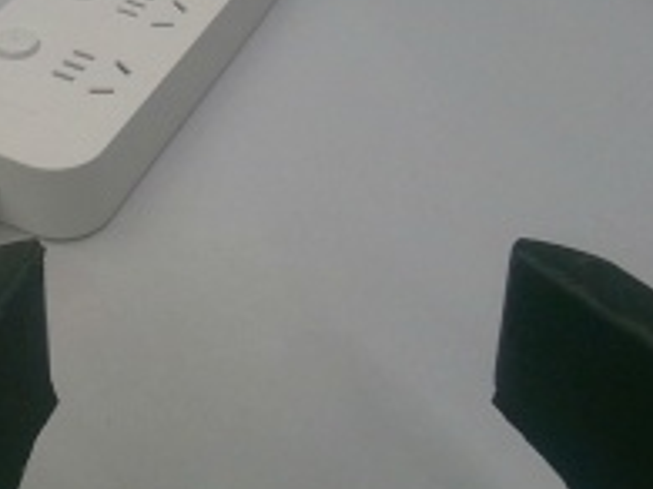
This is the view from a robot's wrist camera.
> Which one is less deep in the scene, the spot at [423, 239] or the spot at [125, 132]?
The spot at [125, 132]
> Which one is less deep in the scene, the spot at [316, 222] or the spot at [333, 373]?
The spot at [333, 373]
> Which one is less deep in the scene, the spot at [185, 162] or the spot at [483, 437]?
The spot at [483, 437]
